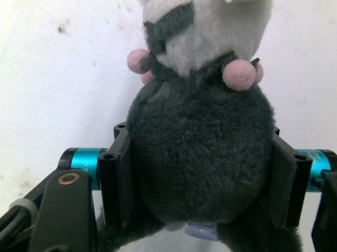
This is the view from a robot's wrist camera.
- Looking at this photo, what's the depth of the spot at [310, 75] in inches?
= 6.8
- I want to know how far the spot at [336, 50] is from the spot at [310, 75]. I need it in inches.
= 1.2
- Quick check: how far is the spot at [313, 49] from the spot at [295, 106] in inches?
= 2.0
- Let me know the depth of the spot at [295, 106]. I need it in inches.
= 6.7
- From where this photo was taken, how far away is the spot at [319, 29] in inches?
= 7.1
